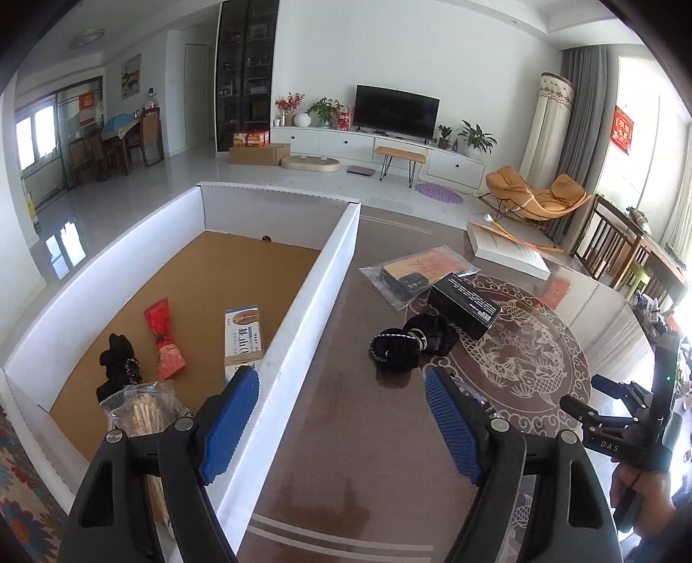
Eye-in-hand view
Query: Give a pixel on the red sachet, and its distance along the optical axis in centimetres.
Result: [166, 342], 25.8 cm
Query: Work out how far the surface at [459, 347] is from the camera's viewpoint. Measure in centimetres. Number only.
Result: 33.0
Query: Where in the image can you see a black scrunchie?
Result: [116, 353]
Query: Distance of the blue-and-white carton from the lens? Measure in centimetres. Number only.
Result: 27.8
